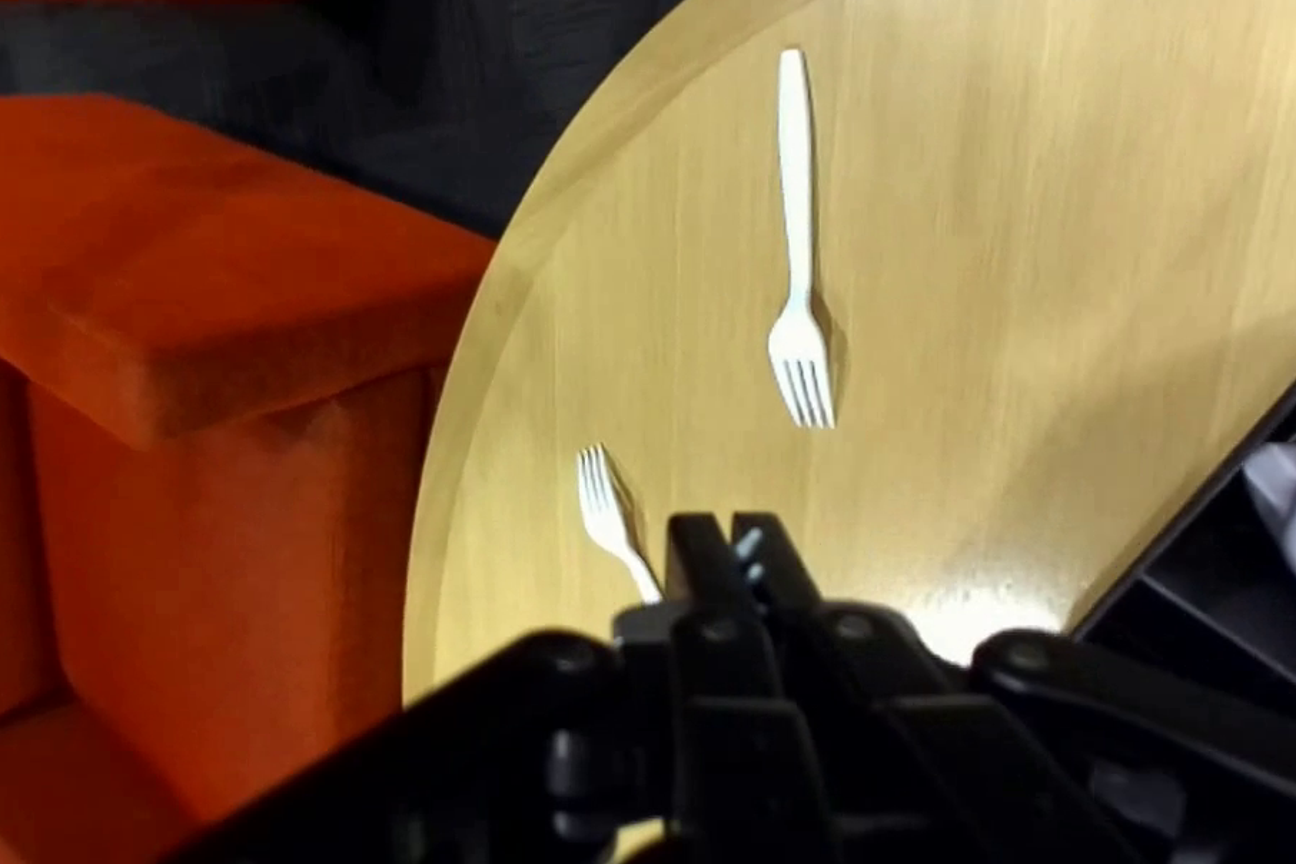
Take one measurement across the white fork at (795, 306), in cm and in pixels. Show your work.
Physical span ≈ 14.4 cm
Edges: (778, 88), (805, 426)
Span in the image = √((805 - 778)² + (426 - 88)²) = 339 px
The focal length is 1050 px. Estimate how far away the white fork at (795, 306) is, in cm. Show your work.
Depth = focal length · physical span / span in the image = 1050 · 14.4 / 339 = 44.6 cm
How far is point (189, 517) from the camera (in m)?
1.085
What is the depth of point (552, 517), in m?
0.599
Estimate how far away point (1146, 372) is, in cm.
37.3
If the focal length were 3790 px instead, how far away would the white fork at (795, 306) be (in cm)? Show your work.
Depth = focal length · physical span / span in the image = 3790 · 14.4 / 339 = 161.0 cm
